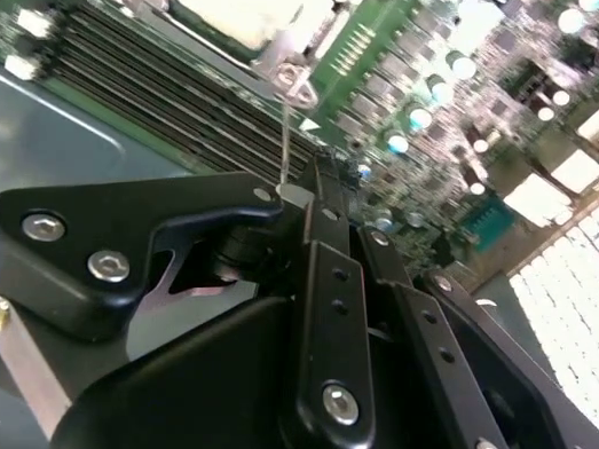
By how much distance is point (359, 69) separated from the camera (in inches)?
7.51

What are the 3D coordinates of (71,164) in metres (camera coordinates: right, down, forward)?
(-0.106, -0.028, 0.208)

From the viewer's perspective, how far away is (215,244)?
10.6cm

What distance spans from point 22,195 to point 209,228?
0.119 feet

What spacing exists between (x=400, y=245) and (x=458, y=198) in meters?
0.039

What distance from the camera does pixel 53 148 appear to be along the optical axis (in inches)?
8.08

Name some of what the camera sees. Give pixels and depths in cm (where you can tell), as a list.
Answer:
- cover [312,25]: 17.7 cm
- thin wire lever [285,134]

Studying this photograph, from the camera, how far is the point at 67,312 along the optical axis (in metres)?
0.067

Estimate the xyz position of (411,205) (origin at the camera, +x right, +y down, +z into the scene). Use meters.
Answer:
(0.056, -0.010, 0.228)

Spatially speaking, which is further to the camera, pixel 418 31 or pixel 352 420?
pixel 418 31

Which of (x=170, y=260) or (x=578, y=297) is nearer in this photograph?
(x=170, y=260)

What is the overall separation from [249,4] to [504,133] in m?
0.124

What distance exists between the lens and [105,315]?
2.68 inches

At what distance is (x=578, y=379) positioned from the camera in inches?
6.18

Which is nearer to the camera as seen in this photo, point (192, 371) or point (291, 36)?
point (192, 371)

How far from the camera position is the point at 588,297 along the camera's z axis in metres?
0.168

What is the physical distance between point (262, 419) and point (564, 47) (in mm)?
191

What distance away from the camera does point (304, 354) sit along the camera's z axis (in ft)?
0.226
